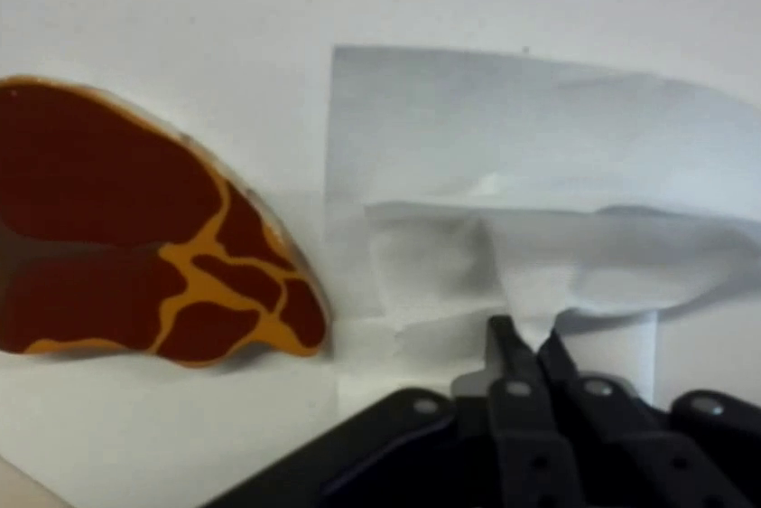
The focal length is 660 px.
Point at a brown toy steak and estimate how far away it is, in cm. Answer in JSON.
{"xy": [95, 212], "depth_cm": 15.2}
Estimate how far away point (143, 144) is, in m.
0.15
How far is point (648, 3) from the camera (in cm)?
15.4
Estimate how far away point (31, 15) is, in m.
0.15
